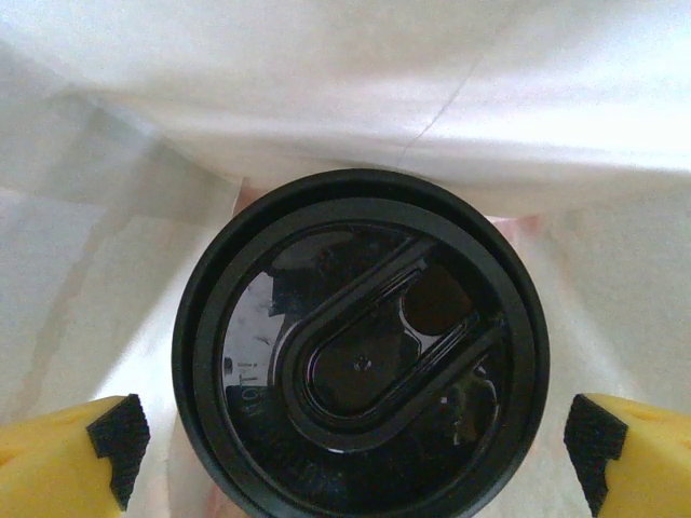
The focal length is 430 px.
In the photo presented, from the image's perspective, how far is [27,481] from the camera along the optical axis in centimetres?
6.3

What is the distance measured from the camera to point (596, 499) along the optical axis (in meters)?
0.08

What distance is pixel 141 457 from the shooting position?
9.4cm

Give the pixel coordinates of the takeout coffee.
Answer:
[360,351]

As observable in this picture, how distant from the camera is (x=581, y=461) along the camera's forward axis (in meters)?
0.09

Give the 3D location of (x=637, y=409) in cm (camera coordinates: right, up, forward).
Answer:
(5.6, -2.9, 8.0)

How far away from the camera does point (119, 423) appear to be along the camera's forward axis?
3.35 inches

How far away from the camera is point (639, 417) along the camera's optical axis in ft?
0.25

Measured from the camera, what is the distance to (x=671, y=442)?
0.220 ft

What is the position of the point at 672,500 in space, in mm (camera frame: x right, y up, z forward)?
(50, -37, 64)

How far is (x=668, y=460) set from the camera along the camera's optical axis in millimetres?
64
